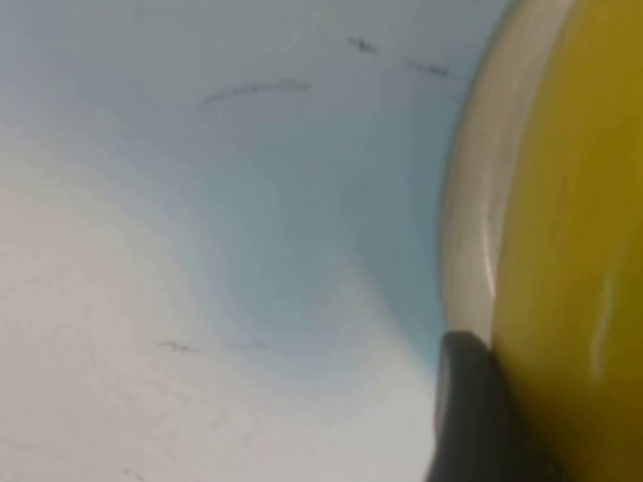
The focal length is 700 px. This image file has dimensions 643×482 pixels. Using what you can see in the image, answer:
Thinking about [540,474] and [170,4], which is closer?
[540,474]

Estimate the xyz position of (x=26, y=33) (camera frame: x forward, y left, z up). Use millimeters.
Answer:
(168, 69, 49)

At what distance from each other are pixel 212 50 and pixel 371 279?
0.224 ft

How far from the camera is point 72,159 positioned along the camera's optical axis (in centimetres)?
17.6

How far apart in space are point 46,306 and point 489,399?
0.133 meters

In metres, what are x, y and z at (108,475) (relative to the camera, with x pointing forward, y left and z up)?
(0.199, 0.060, -0.067)

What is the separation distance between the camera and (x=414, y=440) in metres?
0.193

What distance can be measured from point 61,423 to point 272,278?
73mm

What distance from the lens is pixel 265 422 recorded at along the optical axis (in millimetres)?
193

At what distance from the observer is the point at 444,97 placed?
0.168m

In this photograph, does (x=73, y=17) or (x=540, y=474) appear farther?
(x=73, y=17)

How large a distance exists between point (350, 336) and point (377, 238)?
0.028 meters

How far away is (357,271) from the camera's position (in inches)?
7.13

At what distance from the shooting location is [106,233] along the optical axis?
0.180 m

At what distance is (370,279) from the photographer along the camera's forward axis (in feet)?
0.595

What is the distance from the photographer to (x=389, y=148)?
0.565 feet

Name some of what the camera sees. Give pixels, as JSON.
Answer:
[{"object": "held banana", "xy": [607, 223]}]

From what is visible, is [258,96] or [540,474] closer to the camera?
[540,474]
